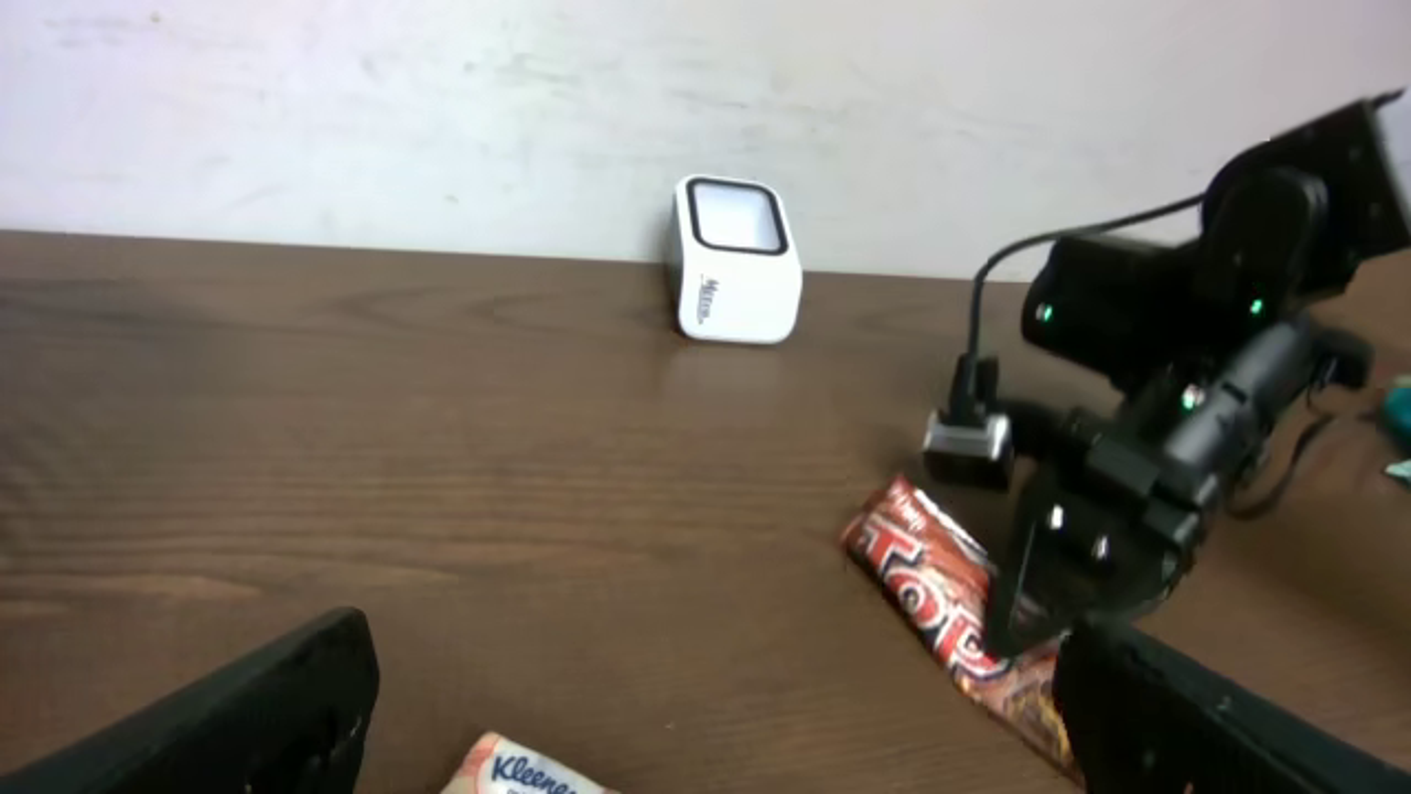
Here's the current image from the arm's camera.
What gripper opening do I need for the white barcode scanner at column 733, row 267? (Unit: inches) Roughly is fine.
4in wide.
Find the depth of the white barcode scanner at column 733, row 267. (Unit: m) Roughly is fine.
Somewhere near 0.50m.
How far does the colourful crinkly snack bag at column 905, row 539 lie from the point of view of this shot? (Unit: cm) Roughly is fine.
Maybe 34cm.
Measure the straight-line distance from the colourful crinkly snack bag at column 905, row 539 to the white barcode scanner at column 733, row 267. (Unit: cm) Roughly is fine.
The distance is about 23cm.
